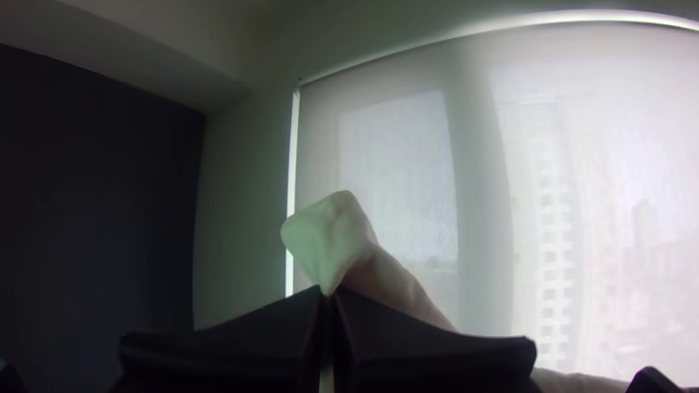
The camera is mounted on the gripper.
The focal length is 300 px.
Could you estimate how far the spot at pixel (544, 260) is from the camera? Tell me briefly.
549 millimeters, roughly.
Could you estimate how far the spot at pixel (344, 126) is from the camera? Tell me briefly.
856 millimeters, roughly.
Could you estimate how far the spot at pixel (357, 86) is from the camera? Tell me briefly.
860 millimeters, roughly.
